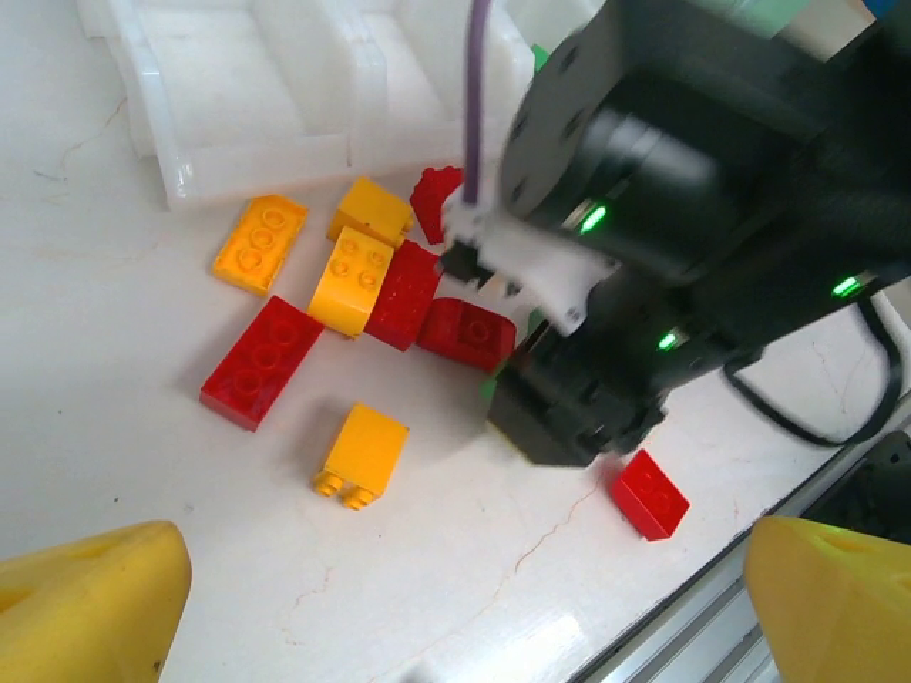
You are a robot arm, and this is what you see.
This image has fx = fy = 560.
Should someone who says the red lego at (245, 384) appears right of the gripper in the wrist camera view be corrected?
yes
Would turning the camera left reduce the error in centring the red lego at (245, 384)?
yes
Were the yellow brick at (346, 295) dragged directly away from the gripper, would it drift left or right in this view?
left
